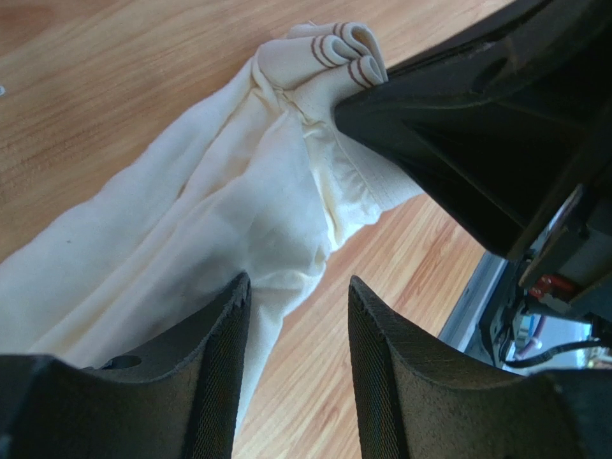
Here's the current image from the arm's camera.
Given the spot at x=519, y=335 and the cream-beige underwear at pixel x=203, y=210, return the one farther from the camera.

the spot at x=519, y=335

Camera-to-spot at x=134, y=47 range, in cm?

12.3 cm

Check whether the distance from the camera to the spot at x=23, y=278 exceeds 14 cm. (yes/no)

no

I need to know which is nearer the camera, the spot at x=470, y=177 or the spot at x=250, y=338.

the spot at x=470, y=177

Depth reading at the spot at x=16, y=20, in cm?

10.1 cm

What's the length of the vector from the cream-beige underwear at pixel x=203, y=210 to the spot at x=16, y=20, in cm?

6.8 cm

